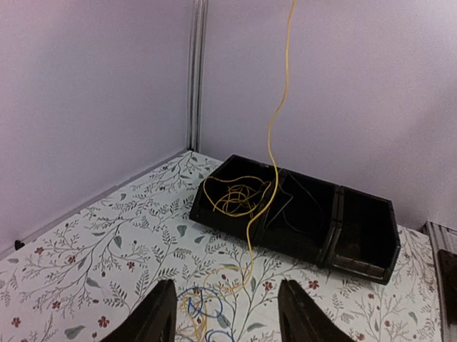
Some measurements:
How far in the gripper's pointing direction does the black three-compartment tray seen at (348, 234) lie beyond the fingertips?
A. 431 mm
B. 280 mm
B.
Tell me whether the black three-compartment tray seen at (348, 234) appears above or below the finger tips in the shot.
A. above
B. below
A.
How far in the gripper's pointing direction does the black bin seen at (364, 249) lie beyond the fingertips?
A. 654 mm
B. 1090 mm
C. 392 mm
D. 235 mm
D.
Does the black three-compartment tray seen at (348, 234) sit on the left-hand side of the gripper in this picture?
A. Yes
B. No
B.
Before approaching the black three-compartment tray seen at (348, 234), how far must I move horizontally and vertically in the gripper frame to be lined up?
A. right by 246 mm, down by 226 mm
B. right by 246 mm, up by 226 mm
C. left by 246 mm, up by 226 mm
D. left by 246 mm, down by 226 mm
A.
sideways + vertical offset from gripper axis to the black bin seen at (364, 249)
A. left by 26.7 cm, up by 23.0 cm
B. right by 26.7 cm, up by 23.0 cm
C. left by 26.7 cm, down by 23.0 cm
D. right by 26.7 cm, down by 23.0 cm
D.
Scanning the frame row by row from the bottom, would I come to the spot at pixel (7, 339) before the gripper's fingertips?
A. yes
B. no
A.
